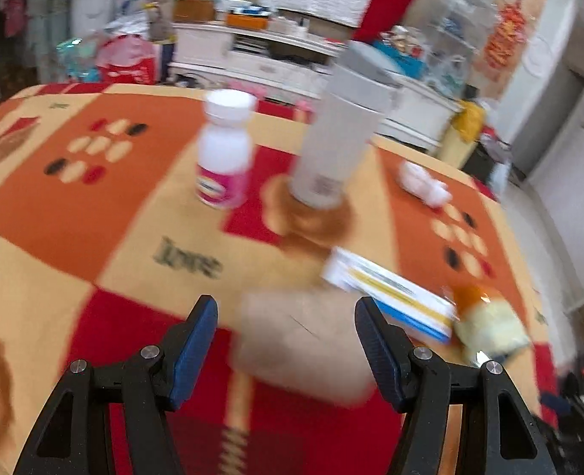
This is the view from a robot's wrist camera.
**Question:** Quick one: depth of the brown paper cup located at (302, 343)?
**Answer:** 5.6 in or so.

**Question:** Estimate the distance that separates the brown paper cup located at (302, 343) and the surface at (483, 132).
**Answer:** That's roughly 78.7 in.

**Question:** As seen in the photo, which lies farther from the camera: the surface at (299, 71) or the surface at (245, 404)?
**Answer:** The surface at (299, 71), I'd say.

